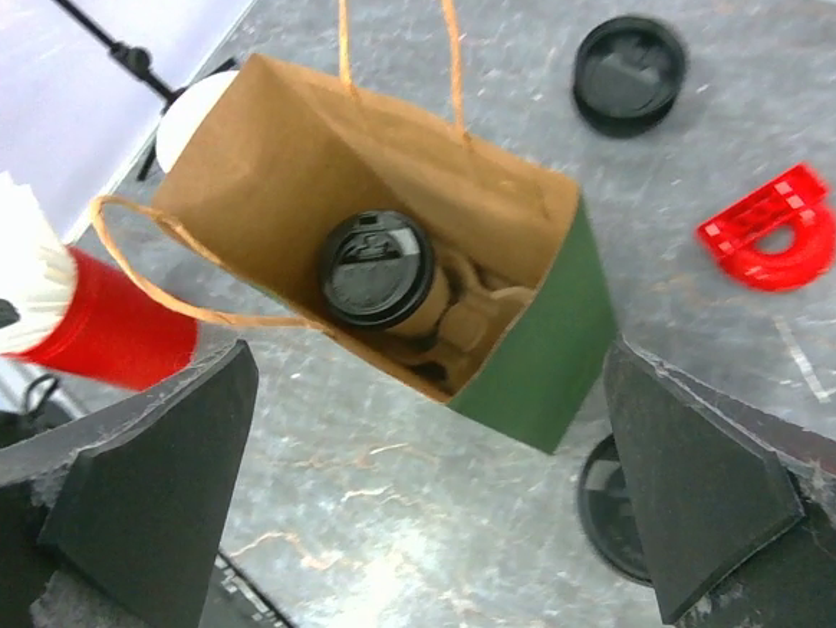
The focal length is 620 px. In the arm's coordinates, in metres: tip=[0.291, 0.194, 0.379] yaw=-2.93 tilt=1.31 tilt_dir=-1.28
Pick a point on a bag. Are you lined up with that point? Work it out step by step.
Bag: pixel (313, 150)
Where the gripper would land if it went straight down: (574, 489)
Offset right in the picture ≈ -0.135 m
Offset up in the picture ≈ 0.206 m
Picture right, in the arm's axes = (cos(yaw), sin(yaw)) = (cos(-2.93), sin(-2.93)) = (-0.978, -0.210)
Picture up, in the arm's axes = (-sin(yaw), cos(yaw)) = (0.210, -0.978)
Move = offset right × picture right + offset up × picture up = -0.135 × (-0.978, -0.210) + 0.206 × (0.210, -0.978) = (0.175, -0.173) m
Goal = tip + move = (0.291, 0.194) + (0.175, -0.173) = (0.466, 0.021) m
Distance to move = √(0.175² + (-0.173)²) = 0.246 m
Lined up (within 0.02 m)? 0.246 ≥ 0.02, so no
